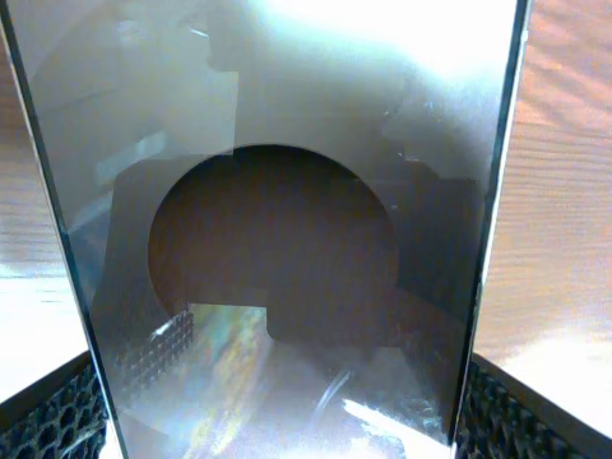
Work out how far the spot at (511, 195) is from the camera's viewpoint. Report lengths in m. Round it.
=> About 0.26 m.
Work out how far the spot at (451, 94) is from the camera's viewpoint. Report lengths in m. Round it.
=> About 0.07 m.
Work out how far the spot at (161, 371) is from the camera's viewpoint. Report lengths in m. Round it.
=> About 0.08 m.
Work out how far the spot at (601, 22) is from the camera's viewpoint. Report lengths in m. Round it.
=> About 0.27 m.
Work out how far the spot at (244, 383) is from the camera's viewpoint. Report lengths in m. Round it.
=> About 0.08 m.
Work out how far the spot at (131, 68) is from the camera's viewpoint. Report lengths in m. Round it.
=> About 0.06 m.
